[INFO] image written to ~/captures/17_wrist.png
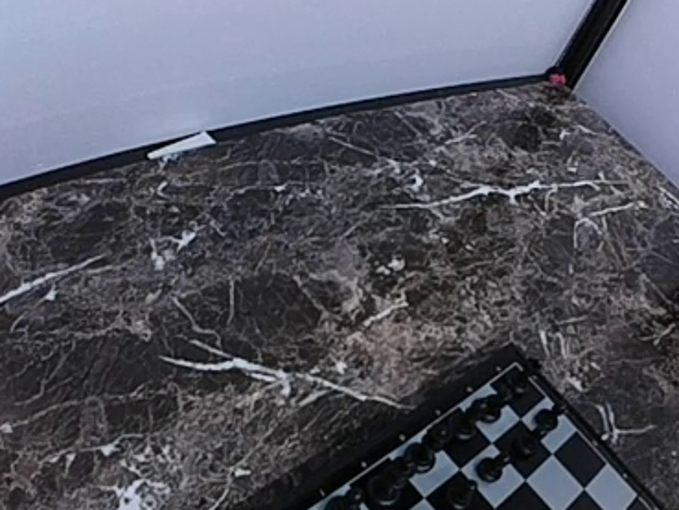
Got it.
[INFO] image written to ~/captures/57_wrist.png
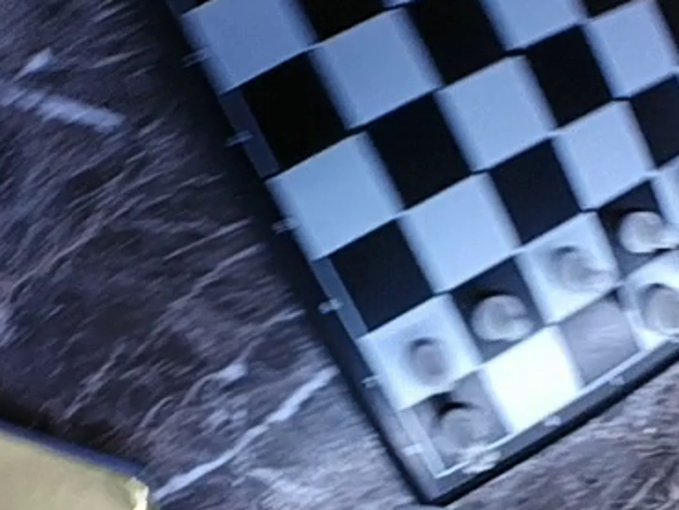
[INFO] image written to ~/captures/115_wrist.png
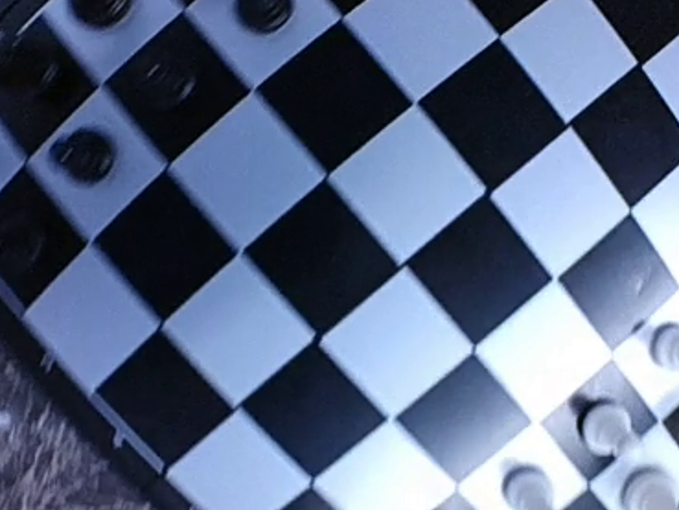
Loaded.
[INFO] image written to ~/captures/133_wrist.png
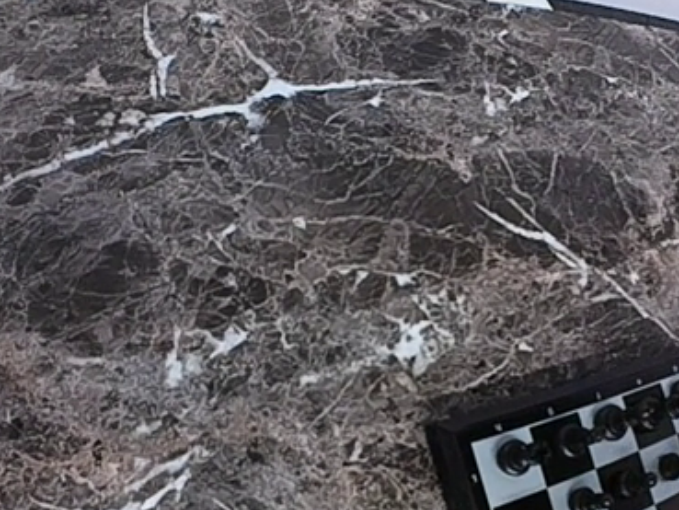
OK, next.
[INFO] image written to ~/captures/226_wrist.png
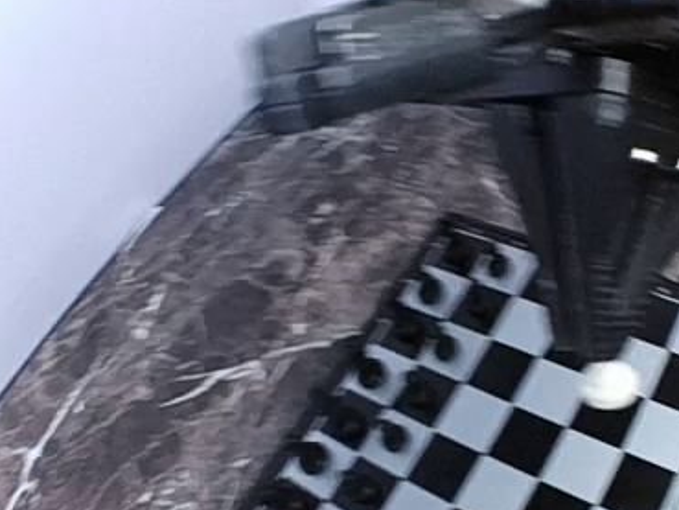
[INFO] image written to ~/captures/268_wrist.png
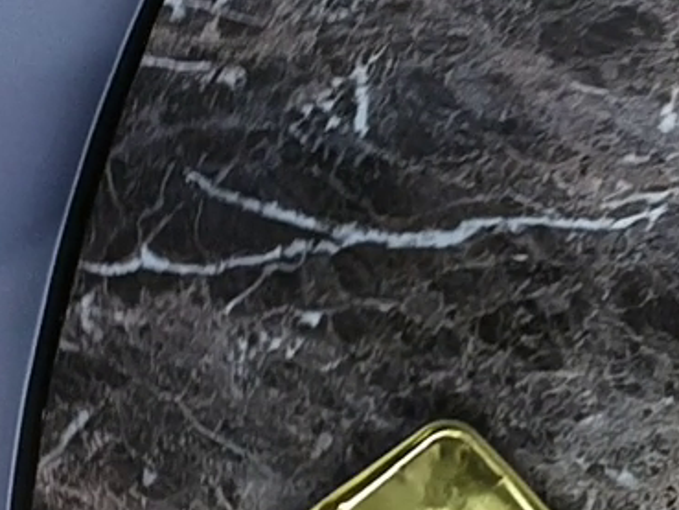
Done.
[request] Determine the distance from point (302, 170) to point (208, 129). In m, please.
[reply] ~0.057 m
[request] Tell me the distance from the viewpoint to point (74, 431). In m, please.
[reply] Point (74, 431) sits about 0.283 m away.
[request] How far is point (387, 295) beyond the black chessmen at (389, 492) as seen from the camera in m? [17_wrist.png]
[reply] Close to 0.133 m.
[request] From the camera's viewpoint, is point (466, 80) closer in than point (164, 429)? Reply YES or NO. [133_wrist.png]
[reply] NO
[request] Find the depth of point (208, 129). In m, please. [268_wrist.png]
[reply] 0.313 m or so.
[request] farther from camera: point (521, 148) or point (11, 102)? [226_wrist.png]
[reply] Point (11, 102) is further away.
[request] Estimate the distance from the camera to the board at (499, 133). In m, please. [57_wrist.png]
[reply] Maybe 0.213 m.
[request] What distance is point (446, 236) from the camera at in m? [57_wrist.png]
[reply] It's 0.217 m away.
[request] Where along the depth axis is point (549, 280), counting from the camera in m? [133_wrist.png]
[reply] 0.348 m, roughly.
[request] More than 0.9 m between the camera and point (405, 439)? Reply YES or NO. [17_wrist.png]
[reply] NO
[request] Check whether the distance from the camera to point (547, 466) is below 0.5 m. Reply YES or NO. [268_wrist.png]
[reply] YES
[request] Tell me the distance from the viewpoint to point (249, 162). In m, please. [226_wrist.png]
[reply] About 0.573 m from the camera.
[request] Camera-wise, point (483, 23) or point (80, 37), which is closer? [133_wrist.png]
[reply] Point (80, 37) sits closer.
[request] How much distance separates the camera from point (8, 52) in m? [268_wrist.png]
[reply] Estimated at 0.297 m.
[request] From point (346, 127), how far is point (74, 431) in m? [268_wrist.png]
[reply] My estimate is 0.197 m.
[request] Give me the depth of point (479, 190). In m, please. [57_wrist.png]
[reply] About 0.216 m.
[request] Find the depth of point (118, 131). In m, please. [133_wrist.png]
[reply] The depth is 0.318 m.
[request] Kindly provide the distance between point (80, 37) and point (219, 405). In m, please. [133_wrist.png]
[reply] Straight line: 0.224 m.
